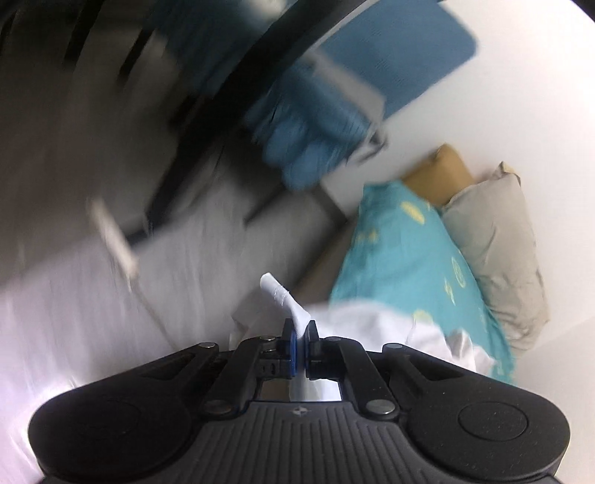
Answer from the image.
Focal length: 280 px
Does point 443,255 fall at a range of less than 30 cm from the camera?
nope
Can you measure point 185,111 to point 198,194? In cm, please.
28.8
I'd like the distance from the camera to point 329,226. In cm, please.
105.1
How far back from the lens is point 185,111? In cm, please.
69.2
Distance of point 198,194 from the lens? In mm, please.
673
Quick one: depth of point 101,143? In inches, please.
20.2
